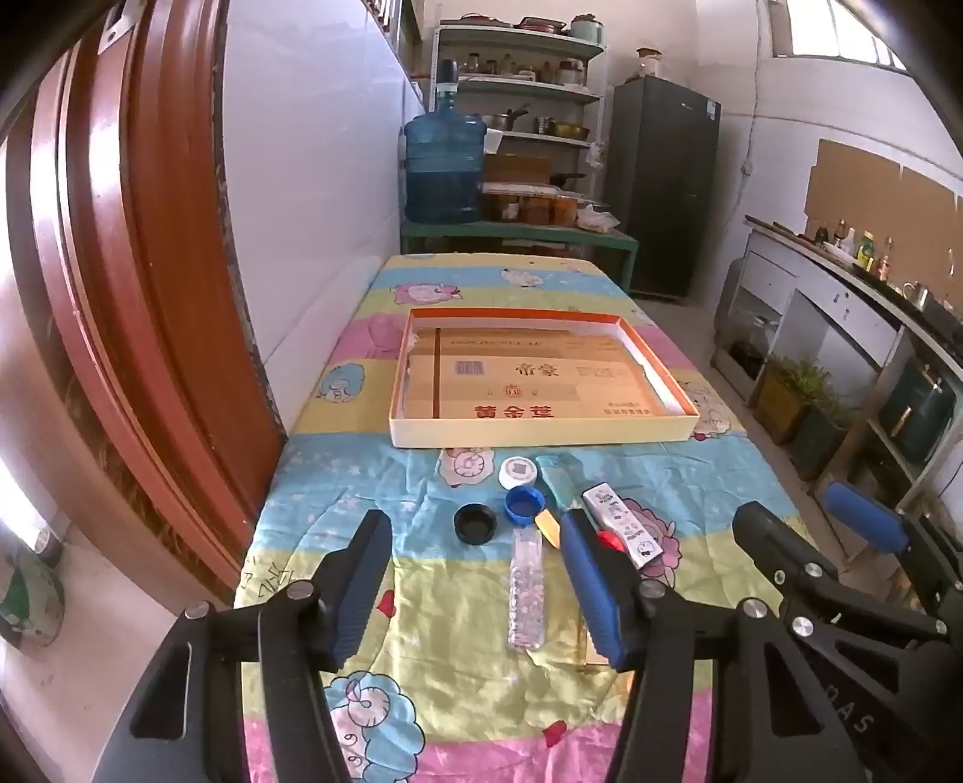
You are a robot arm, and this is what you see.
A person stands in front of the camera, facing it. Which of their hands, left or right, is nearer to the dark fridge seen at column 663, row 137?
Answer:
left
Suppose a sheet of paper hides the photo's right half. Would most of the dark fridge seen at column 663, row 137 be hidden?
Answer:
yes
